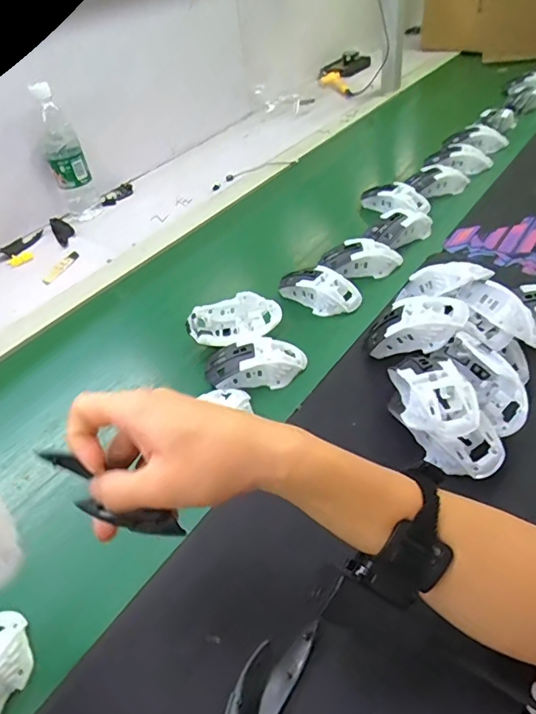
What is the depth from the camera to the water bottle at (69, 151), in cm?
88.2
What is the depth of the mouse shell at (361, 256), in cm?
69.6
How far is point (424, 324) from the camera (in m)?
0.512
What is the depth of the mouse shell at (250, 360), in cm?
56.4
